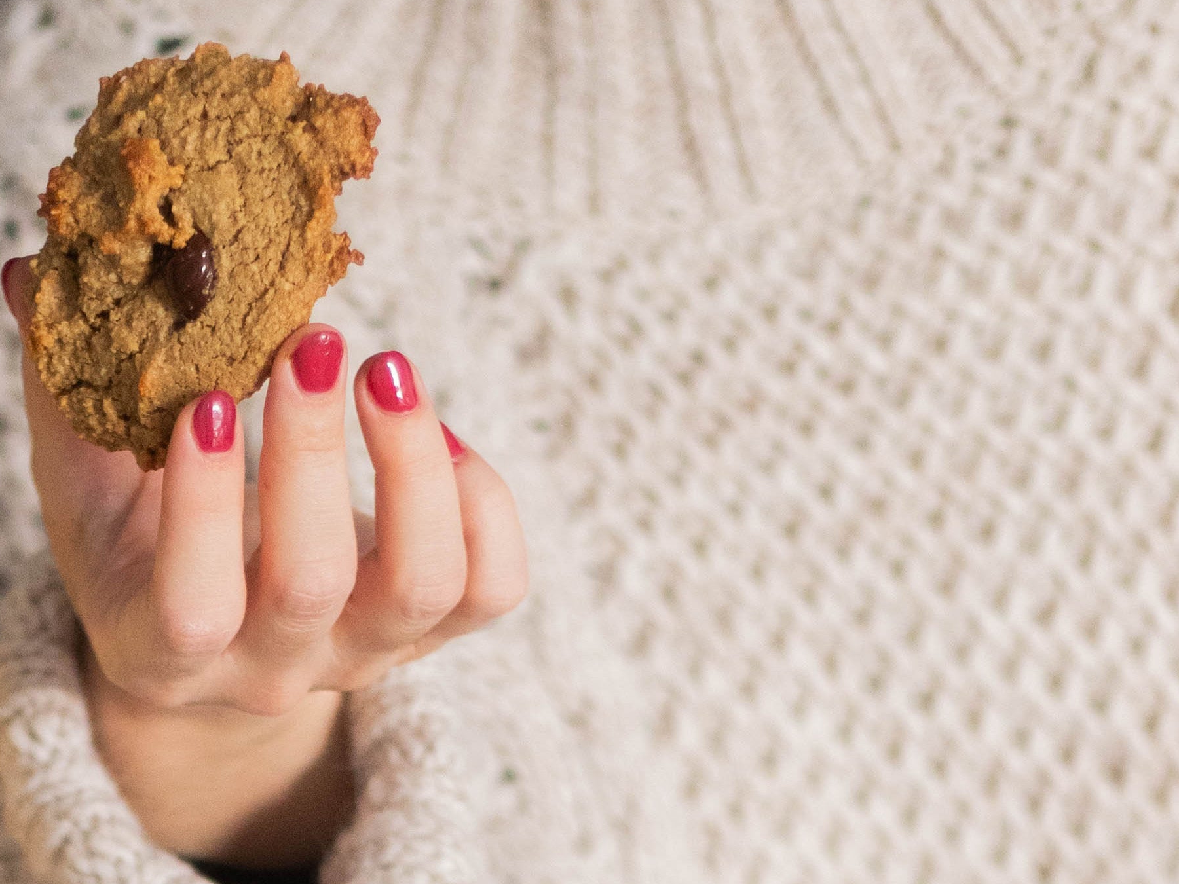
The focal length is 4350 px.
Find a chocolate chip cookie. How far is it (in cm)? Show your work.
Location: (188, 238)
Endpoints: (79, 433), (291, 63)
Size in pixels = √((291 - 79)² + (433 - 63)²) = 426 px
Actual size ≈ 8.2 cm
Distance from the camera = focal length · actual size / size in pixels = 4350 · 8.2 / 426 = 83.7 cm
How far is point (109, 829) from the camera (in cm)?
91.8
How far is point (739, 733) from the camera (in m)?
1.101
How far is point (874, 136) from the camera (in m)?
1.076
